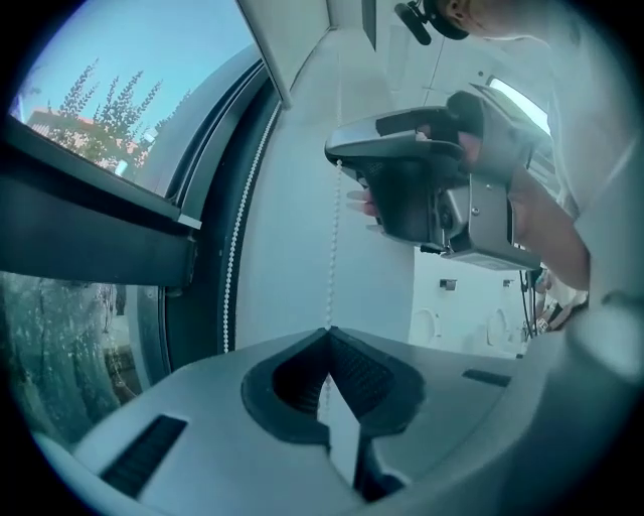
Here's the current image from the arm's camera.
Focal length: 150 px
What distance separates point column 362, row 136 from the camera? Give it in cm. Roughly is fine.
Approximately 9cm.
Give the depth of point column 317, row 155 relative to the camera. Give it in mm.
Looks like 205mm.
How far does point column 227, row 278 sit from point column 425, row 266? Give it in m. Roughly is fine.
It comes to 1.80m.
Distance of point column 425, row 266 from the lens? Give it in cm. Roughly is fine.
It's about 148cm away.
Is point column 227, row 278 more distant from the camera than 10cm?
Yes
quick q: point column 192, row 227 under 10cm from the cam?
No
